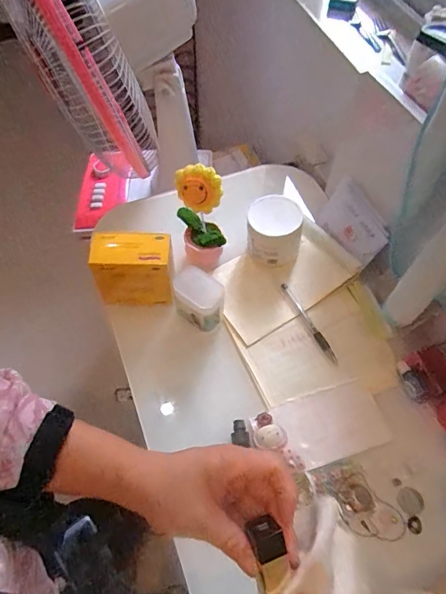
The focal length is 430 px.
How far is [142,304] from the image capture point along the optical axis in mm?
608

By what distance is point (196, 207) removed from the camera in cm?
57.3

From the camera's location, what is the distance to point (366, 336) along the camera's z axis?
59.2 centimetres

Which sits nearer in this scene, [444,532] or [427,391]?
[444,532]

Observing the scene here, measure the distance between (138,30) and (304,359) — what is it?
58.2 centimetres

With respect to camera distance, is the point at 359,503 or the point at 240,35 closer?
the point at 359,503

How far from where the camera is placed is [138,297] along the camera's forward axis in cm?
59.6

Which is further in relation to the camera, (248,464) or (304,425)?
(304,425)

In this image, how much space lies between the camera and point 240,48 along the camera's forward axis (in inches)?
48.26

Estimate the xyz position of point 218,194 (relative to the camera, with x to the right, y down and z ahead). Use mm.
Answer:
(-7, -136, 565)

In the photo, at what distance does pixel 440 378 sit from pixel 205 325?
292mm

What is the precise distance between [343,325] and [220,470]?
0.346 metres

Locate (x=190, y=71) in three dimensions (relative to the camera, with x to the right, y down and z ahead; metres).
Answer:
(-0.099, -0.683, 1.288)

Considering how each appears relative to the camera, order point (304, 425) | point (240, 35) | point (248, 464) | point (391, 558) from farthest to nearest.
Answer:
point (240, 35), point (304, 425), point (391, 558), point (248, 464)

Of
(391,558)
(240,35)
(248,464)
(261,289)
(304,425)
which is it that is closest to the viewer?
(248,464)

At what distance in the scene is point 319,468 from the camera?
1.643 feet

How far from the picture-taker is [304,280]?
0.622m

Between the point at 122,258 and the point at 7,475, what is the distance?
29.1 centimetres

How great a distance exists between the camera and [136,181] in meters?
0.882

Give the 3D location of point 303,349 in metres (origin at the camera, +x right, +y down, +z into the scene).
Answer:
(0.108, 0.071, 0.581)

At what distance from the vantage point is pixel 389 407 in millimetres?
544

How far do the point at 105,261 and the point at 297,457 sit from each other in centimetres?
33.1

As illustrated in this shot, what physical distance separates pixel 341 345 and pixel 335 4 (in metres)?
0.570
